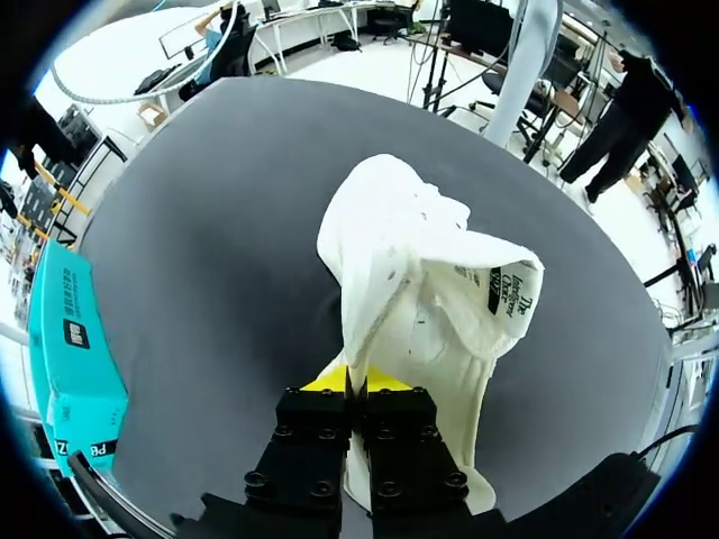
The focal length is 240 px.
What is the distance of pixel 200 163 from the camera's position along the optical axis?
33.1 centimetres

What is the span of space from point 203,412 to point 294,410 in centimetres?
22.2

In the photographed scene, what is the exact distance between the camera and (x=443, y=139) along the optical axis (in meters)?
0.308

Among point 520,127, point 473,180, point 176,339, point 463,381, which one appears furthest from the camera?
point 520,127

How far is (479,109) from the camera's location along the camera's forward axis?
1.456 metres

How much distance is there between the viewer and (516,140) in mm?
1346

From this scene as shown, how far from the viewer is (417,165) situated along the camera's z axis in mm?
289

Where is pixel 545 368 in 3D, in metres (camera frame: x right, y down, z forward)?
(0.214, 0.107, 0.191)

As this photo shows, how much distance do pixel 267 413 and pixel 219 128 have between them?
521 millimetres

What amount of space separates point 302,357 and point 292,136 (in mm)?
327

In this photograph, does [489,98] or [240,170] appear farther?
[489,98]

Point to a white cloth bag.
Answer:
[416,282]

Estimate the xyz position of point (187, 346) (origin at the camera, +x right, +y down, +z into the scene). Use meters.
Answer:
(-0.205, 0.086, 0.222)

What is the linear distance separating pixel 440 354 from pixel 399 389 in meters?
0.073

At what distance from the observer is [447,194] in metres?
0.270

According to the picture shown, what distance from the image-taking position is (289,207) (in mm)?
276

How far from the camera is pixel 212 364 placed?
0.705 ft

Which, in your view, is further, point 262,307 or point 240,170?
point 240,170
